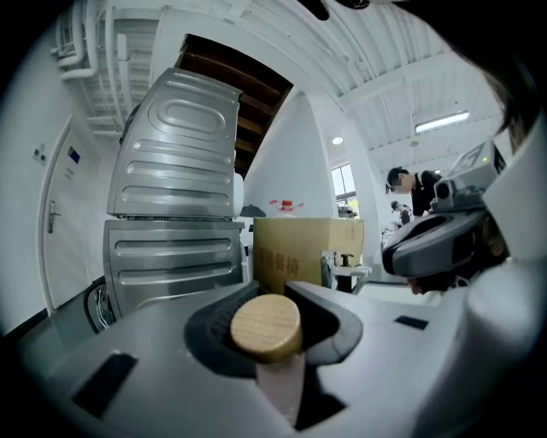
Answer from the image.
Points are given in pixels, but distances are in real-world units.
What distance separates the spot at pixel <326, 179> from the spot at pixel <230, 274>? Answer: 98.7 cm
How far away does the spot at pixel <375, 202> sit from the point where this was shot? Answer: 132.9 cm
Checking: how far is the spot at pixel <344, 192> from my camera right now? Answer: 367.4 cm
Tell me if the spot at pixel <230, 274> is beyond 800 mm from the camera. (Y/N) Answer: N
